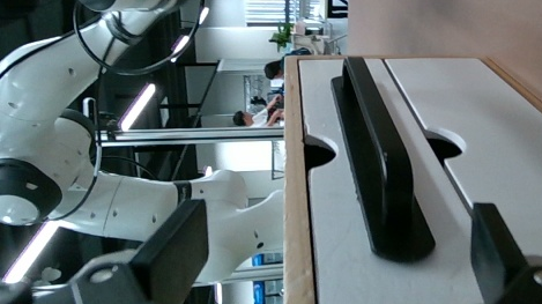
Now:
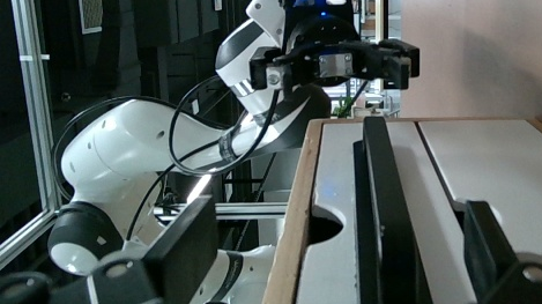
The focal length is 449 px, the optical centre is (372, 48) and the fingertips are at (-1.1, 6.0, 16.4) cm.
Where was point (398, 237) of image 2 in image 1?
[398, 161]
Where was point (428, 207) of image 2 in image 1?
[405, 135]
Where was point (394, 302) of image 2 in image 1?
[395, 210]
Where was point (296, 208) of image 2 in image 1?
[293, 138]
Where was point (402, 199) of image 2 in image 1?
[396, 131]
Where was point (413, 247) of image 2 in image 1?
[410, 169]
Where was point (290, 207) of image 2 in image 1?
[287, 137]
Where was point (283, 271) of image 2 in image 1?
[295, 189]
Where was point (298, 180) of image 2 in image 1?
[288, 114]
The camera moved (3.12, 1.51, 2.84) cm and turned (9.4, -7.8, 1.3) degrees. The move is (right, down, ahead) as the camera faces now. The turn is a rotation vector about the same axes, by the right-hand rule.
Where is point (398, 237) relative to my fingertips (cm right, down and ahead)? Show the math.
In image 1: (398, 161)
Lens distortion: small
Corrected for the turn = (398, 161) rotated by (-9.4, 7.8, -1.3) degrees = (467, 245)
Disparity in x = 467 - 398 = 69 px
Pixels from centre = 467 - 372 = 95 px
Depth = (focal length · move right - pixels from centre · move ahead) / disparity = (449 · 3.12 - 95 · 2.84) / 69 = (1400.88 - 269.8) / 69 = 1131.08 / 69 = 16.4 cm
Right of the camera = (x - centre x) · depth / focal length = (398 - 372) · 16.4 / 449 = 0.9 cm
Down from the camera = (y - centre y) · depth / focal length = (237 - 48) · 16.4 / 449 = 6.9 cm
Offset = (right, down, depth) - fingertips = (0.9, 6.9, 16.4) - (-1.1, 6.0, 16.4) = (2.0, 0.9, 0.0) cm
Between the fingers? maybe
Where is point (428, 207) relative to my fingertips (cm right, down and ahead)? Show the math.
In image 1: (405, 135)
Lens distortion: small
Corrected for the turn = (405, 135) rotated by (-9.4, 7.8, -1.3) degrees = (474, 216)
Disparity in x = 474 - 428 = 46 px
Pixels from centre = 474 - 372 = 102 px
Depth = (focal length · move right - pixels from centre · move ahead) / disparity = (449 · 3.12 - 102 · 2.84) / 46 = (1400.88 - 289.68) / 46 = 1111.2 / 46 = 24.2 cm
Right of the camera = (x - centre x) · depth / focal length = (428 - 372) · 24.2 / 449 = 3.0 cm
Down from the camera = (y - centre y) · depth / focal length = (207 - 48) · 24.2 / 449 = 8.6 cm
Offset = (right, down, depth) - fingertips = (3.0, 8.6, 24.2) - (-1.1, 6.0, 16.4) = (4.1, 2.6, 7.8) cm
Between the fingers? no
